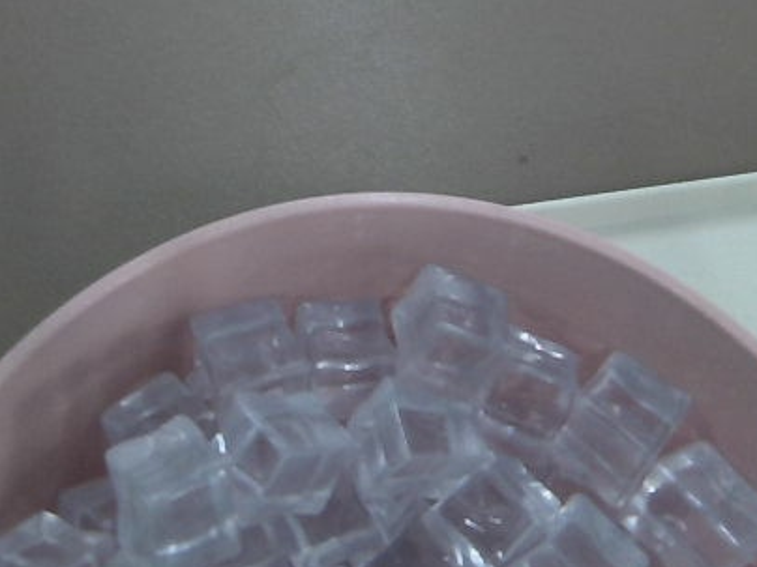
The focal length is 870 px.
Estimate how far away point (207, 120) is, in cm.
30.8
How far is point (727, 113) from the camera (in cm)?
31.5
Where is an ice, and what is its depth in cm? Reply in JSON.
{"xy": [696, 513], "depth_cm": 19.0}
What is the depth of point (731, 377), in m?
0.188
